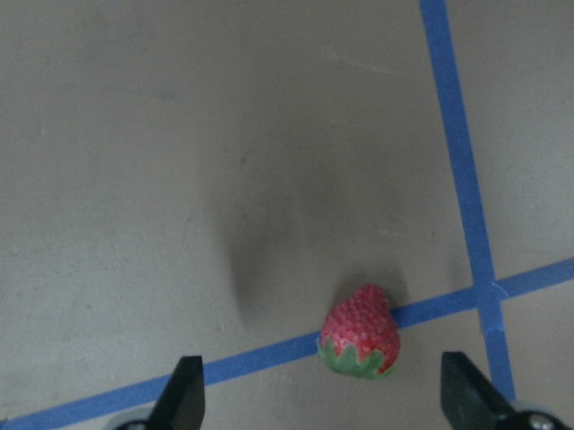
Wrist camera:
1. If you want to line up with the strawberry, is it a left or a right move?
right
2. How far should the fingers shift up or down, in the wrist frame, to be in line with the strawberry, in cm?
up 1.2 cm
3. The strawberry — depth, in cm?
15.1 cm
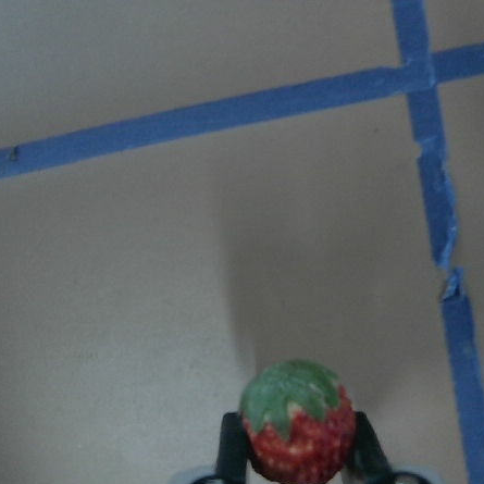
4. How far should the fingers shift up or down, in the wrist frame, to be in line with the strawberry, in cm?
up 2.3 cm
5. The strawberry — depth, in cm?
12.5 cm
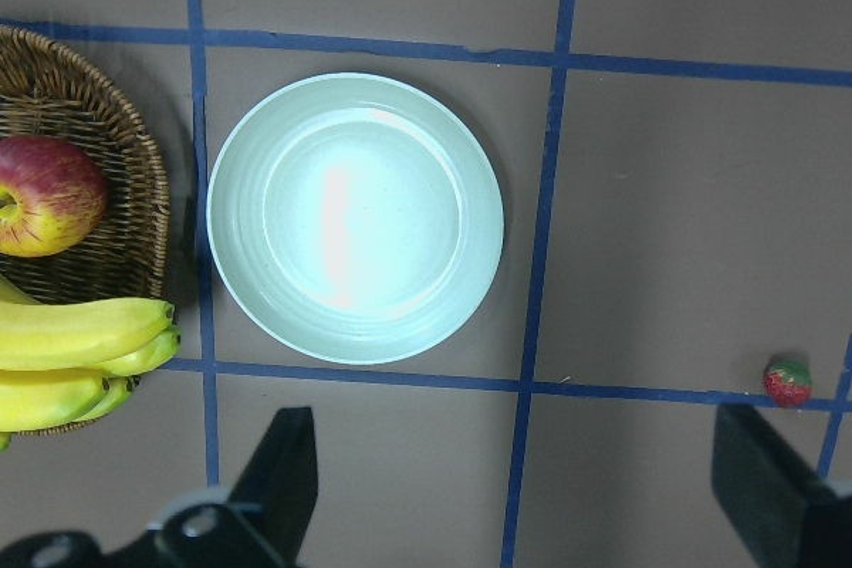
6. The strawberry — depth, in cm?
47.0 cm
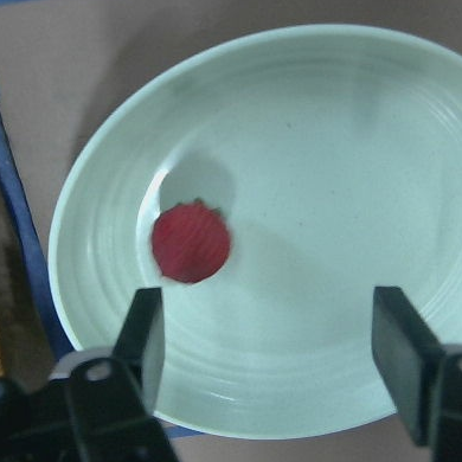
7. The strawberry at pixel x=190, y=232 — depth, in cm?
22.0 cm
